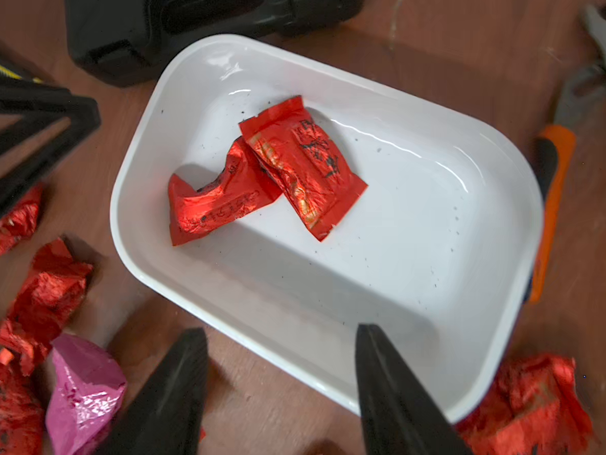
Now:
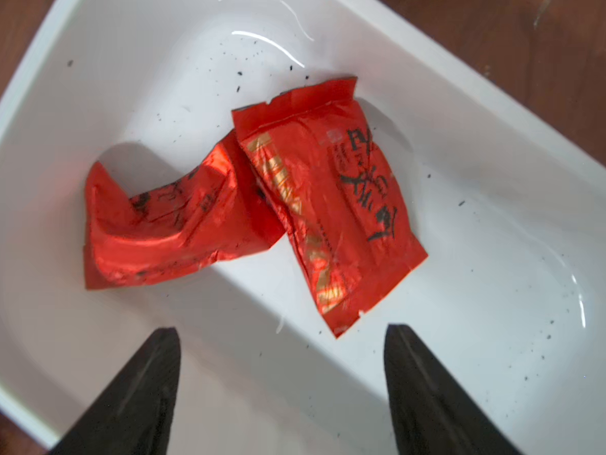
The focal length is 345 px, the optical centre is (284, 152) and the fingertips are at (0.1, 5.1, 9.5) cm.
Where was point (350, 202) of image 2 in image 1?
[309, 157]
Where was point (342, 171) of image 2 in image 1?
[301, 142]
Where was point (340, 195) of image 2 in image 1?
[303, 154]
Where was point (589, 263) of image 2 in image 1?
[462, 164]
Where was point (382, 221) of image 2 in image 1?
[330, 164]
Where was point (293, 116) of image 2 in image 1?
[271, 121]
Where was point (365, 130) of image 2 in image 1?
[309, 119]
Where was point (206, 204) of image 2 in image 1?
[232, 170]
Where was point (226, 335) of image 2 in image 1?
[258, 266]
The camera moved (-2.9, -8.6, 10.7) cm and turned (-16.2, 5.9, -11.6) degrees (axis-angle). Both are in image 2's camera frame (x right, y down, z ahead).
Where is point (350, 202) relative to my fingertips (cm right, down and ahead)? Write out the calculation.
Match in image 1: (309, 157)
Lens distortion: small
Without the rotation = (309, 157) rotated by (16.2, -5.9, 11.6) degrees = (282, 59)
Disparity in y = 59 − 202 = -143 px
Pixels from centre = 59 − 152 = -93 px
Depth = (focal length × move down − pixels from centre × move ahead) ÷ disparity = (345 × (-8.6) − (-93) × 10.7) ÷ (-143) = (-2967 − (-995.1)) ÷ (-143) = -1971.9 ÷ (-143) = 13.8 cm
Right of the camera = (x − centre x) × depth ÷ focal length = (350 − 284) × 13.8 ÷ 345 = 2.6 cm
Down from the camera = (y − centre y) × depth ÷ focal length = (202 − 152) × 13.8 ÷ 345 = 2.0 cm
From the fingertips = (right, down, depth) − fingertips = (2.6, 2.0, 13.8) − (0.1, 5.1, 9.5) = (2.5, -3.1, 4.3) cm
Between the fingers? no
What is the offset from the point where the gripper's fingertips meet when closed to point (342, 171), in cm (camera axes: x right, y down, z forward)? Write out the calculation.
Match in image 1: (301, 142)
Lens distortion: small
Without the rotation = (301, 142) rotated by (16.2, -5.9, 11.6) degrees = (277, 42)
Disparity in y = 42 − 171 = -129 px
Pixels from centre = 42 − 152 = -110 px
Depth = (focal length × move down − pixels from centre × move ahead) ÷ disparity = (345 × (-8.6) − (-110) × 10.7) ÷ (-129) = (-2967 − (-1177)) ÷ (-129) = -1790 ÷ (-129) = 13.9 cm
Right of the camera = (x − centre x) × depth ÷ focal length = (342 − 284) × 13.9 ÷ 345 = 2.3 cm
Down from the camera = (y − centre y) × depth ÷ focal length = (171 − 152) × 13.9 ÷ 345 = 0.8 cm
From the fingertips = (right, down, depth) − fingertips = (2.3, 0.8, 13.9) − (0.1, 5.1, 9.5) = (2.2, -4.3, 4.4) cm
Between the fingers? no
